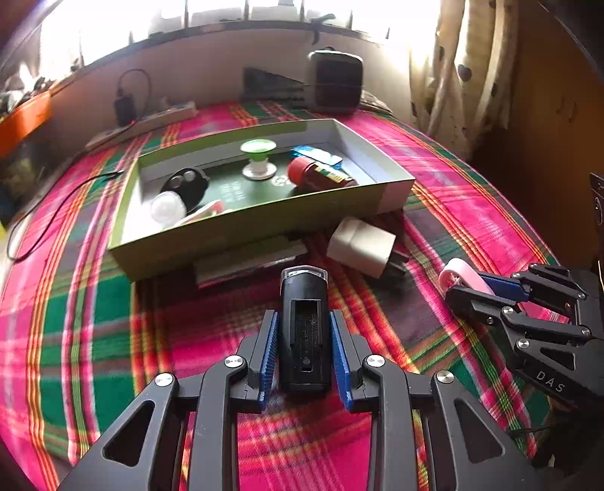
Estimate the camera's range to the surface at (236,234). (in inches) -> 5.7 inches.
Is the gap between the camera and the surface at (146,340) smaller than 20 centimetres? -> Yes.
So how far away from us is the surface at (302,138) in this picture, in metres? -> 0.262 metres.
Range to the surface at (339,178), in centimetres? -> 16.8 centimetres.
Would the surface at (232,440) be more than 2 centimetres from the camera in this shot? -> Yes.
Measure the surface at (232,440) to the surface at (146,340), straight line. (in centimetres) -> 9.8 centimetres.
